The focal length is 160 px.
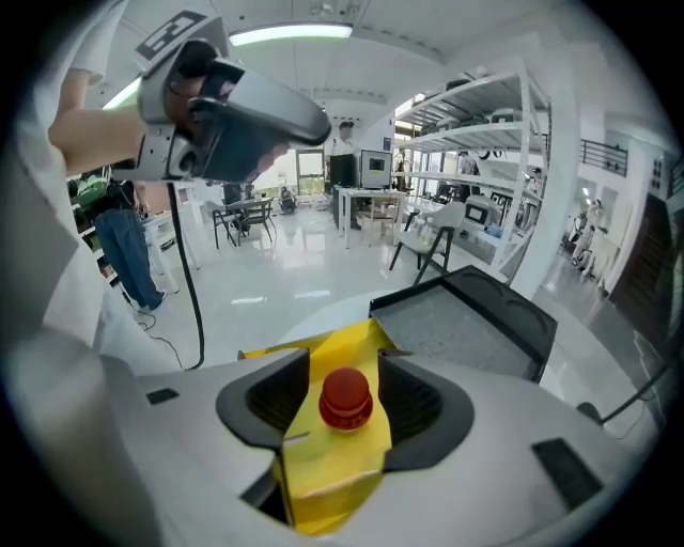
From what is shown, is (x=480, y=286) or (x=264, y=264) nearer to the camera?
(x=480, y=286)

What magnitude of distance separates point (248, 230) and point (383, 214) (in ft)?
8.327

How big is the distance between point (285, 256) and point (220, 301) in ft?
3.269

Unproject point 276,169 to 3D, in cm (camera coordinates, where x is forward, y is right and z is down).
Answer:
(441.4, -209.9, -319.9)

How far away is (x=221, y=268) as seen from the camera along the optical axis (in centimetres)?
183.1

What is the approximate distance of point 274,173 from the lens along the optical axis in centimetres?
446.0

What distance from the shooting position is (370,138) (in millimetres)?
4261

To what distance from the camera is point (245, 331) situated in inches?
42.85

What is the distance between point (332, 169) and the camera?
2.253 m

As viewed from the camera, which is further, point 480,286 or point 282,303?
point 282,303

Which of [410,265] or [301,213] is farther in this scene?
[301,213]

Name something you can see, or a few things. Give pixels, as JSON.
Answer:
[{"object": "red cap", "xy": [347, 397]}, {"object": "open yellow box", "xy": [327, 470]}]

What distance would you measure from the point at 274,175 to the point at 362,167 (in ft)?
13.357

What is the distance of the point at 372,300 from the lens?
217 millimetres

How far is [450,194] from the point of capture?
12.783 ft

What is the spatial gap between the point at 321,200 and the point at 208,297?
4463 millimetres

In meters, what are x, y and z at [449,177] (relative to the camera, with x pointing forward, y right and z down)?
(1.260, 1.036, -0.891)

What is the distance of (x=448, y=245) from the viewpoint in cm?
110.1
